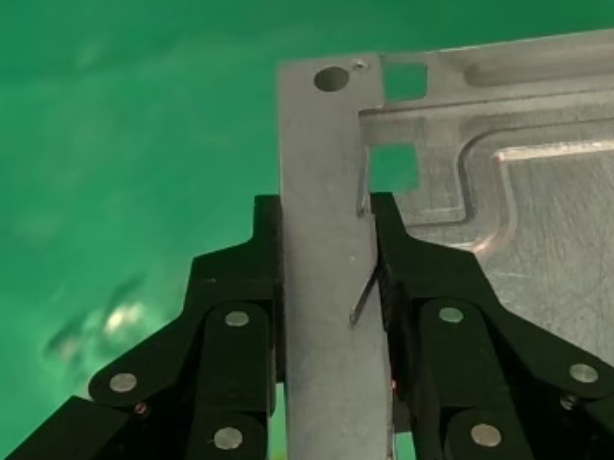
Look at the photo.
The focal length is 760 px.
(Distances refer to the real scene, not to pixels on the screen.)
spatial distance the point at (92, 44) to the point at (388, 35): 5.2in
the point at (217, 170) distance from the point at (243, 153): 0.5in
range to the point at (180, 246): 11.6in
